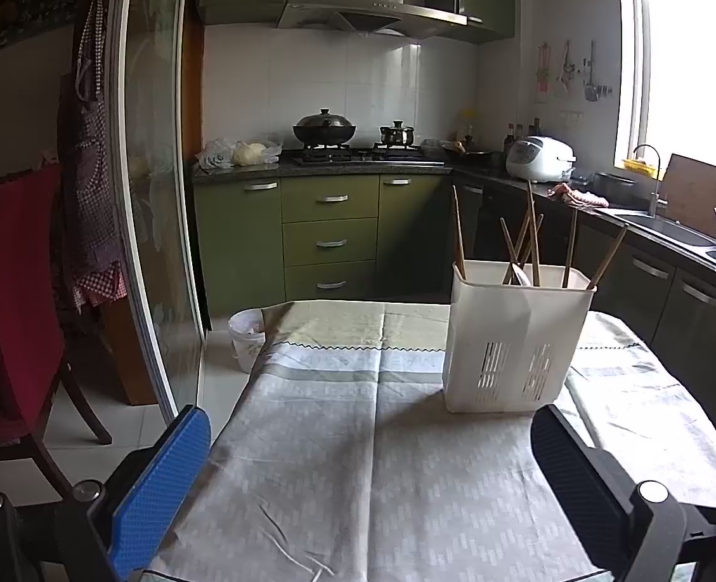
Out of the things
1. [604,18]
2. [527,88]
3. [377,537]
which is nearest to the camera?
[377,537]

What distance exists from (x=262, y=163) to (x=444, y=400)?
1721 millimetres

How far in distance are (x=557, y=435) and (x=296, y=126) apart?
2005mm

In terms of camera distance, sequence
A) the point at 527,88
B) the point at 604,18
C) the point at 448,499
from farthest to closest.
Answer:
the point at 527,88
the point at 604,18
the point at 448,499

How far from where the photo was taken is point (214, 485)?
0.311 metres

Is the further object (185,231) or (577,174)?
(577,174)

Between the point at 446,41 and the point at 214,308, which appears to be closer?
the point at 214,308

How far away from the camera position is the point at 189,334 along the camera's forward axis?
4.831ft

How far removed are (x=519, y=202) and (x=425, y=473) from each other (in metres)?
1.350

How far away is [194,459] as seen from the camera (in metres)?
0.099

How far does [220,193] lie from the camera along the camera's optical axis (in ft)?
5.414

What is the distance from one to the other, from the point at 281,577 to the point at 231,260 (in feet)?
5.587

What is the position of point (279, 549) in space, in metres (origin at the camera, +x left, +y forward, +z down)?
(0.064, 0.256, 0.204)

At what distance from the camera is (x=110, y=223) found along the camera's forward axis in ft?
3.268

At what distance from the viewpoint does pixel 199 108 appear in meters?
1.884

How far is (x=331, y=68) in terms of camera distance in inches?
79.75

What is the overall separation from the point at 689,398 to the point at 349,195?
1.645 meters

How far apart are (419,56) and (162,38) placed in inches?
65.86

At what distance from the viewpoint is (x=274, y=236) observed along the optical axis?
181.6cm

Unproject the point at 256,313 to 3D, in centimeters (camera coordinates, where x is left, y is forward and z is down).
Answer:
(46.4, 174.4, 10.3)

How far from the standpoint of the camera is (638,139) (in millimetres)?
1421

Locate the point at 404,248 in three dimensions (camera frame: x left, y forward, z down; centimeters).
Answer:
(-24.1, 202.7, -22.3)

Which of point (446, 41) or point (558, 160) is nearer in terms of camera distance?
point (558, 160)
